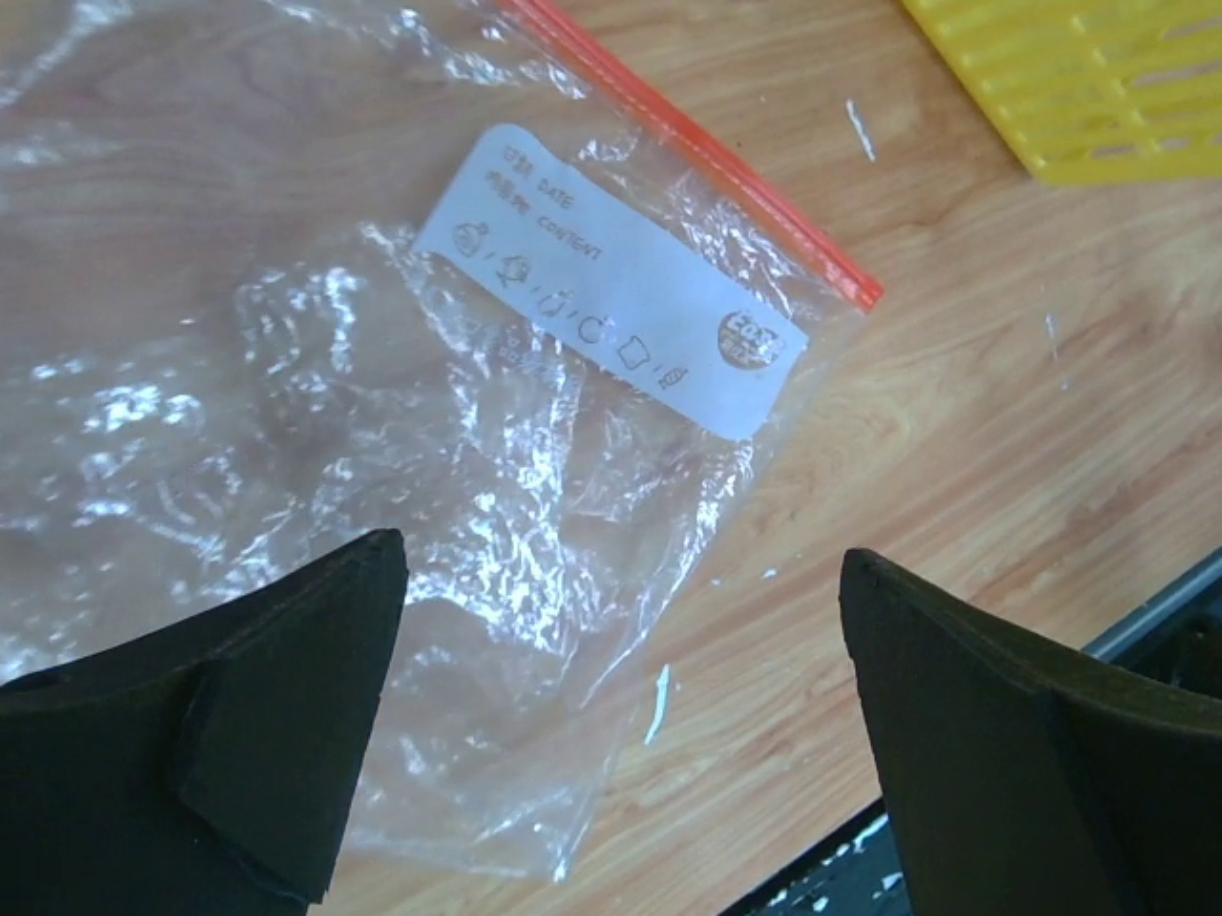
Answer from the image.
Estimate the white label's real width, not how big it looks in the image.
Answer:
5.3cm
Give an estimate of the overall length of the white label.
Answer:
14.5cm
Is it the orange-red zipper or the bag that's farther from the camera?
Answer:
the orange-red zipper
